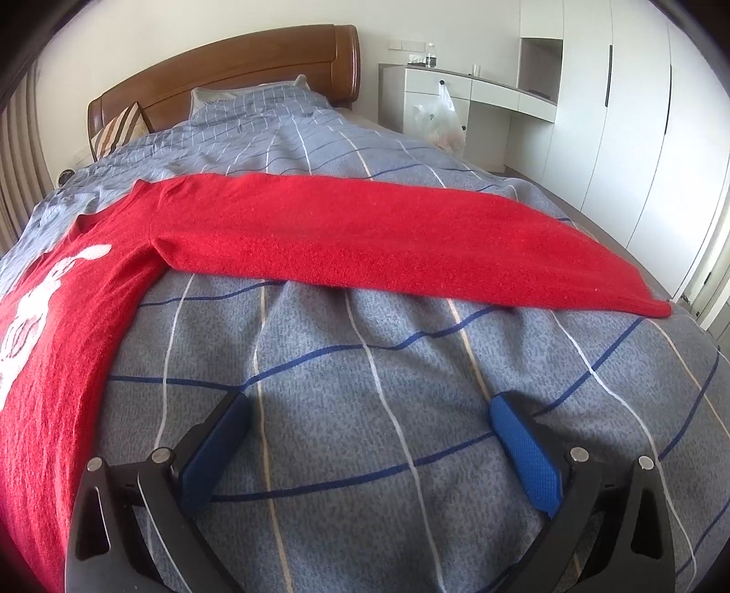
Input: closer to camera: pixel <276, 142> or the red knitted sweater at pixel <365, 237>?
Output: the red knitted sweater at pixel <365, 237>
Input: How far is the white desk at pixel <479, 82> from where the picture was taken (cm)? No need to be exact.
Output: ~108 centimeters
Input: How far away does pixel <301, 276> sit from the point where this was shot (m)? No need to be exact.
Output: ~0.13 meters
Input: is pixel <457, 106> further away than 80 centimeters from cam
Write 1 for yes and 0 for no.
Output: 1
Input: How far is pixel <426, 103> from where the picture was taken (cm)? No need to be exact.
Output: ~115 centimeters
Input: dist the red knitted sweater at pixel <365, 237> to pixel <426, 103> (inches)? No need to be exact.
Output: ~59 inches
